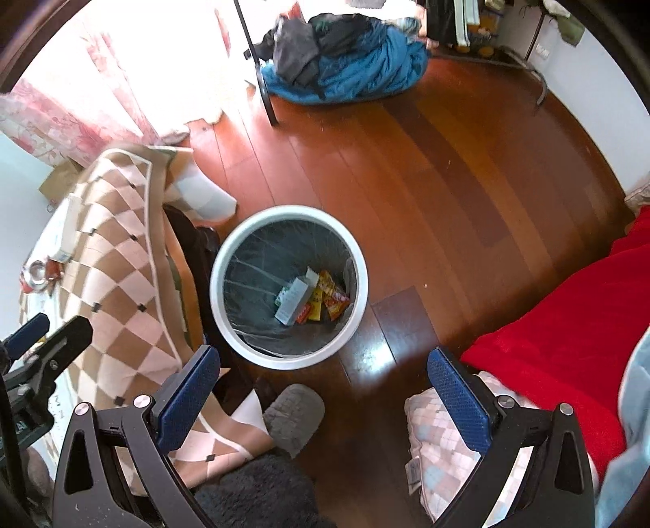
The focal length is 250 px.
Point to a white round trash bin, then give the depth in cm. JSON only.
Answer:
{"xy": [358, 260], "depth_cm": 36.2}

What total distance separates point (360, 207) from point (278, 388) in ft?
1.77

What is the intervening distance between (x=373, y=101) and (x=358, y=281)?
796mm

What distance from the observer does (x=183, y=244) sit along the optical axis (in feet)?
1.97

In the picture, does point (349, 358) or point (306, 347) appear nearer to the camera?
point (306, 347)

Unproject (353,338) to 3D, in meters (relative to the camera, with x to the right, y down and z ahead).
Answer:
(0.076, 0.154, 0.610)

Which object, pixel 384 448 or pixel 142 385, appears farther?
pixel 384 448

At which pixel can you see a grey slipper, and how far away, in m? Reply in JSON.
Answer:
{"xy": [294, 414], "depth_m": 0.517}

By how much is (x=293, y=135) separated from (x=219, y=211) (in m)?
0.37

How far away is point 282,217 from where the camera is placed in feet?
1.33

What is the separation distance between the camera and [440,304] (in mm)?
597

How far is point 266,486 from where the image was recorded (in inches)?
8.01

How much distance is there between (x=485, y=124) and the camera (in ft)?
2.27

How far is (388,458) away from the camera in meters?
0.53

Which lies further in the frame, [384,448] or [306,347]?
[384,448]

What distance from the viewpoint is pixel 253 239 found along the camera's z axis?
0.43 meters

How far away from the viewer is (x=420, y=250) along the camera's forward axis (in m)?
0.63

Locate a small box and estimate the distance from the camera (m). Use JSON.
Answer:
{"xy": [293, 300], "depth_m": 0.566}

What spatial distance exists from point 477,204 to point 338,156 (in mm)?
460

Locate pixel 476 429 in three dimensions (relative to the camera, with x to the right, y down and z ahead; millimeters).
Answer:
(51, 51, 60)

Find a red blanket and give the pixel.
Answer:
(569,337)
